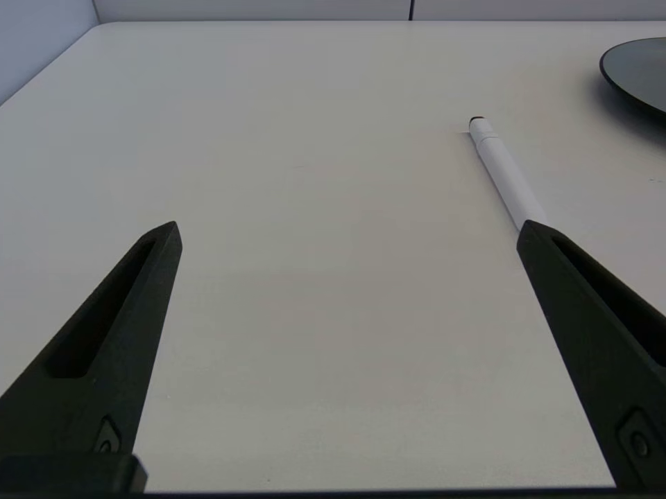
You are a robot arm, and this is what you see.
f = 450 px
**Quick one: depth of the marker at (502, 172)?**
about 12.3 in

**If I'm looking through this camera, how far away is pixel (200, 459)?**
about 6.8 in

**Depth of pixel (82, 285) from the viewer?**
about 9.5 in

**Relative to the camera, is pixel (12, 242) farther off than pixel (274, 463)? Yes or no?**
yes

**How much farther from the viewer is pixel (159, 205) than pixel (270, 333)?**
about 3.0 in

